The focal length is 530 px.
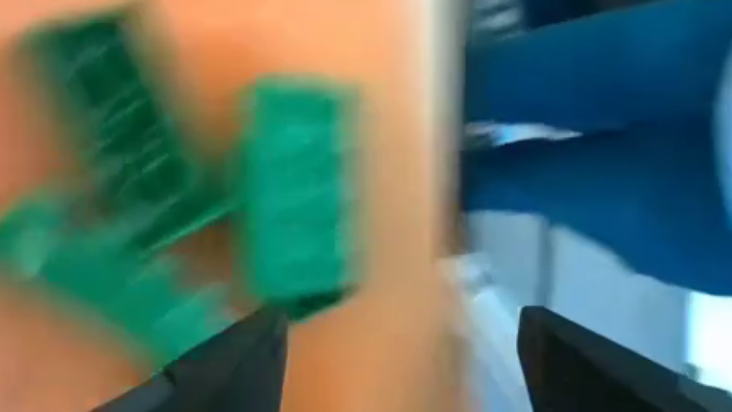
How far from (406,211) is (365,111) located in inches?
1.83

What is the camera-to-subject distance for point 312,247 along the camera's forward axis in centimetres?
17.1

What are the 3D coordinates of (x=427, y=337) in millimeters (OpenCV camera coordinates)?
(23, 49, 194)

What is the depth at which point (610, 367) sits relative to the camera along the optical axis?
77mm

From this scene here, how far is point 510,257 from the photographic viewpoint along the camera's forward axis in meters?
0.29

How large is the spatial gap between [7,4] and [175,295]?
90 millimetres

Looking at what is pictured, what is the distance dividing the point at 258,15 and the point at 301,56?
21 mm

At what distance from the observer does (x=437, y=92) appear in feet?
0.82

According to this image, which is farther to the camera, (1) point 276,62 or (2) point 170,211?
(1) point 276,62

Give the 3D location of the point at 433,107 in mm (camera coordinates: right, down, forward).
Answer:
(31, -46, 250)

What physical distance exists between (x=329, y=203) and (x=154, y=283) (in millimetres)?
59

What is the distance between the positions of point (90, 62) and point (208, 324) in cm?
8.0

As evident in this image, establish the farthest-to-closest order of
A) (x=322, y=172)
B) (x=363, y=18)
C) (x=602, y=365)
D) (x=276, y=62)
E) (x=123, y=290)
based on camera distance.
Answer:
(x=363, y=18)
(x=276, y=62)
(x=322, y=172)
(x=123, y=290)
(x=602, y=365)

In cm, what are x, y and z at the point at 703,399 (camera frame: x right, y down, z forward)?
(4.4, 2.5, 6.7)

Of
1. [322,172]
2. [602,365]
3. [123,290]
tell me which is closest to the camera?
[602,365]

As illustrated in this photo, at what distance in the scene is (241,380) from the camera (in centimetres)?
7.2

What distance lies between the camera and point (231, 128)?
0.603ft

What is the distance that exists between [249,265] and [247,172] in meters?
0.03

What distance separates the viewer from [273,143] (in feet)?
0.53

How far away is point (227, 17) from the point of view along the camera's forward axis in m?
0.18

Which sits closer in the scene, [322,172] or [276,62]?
[322,172]

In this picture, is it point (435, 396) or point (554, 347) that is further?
point (435, 396)

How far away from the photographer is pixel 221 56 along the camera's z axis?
18.2 centimetres
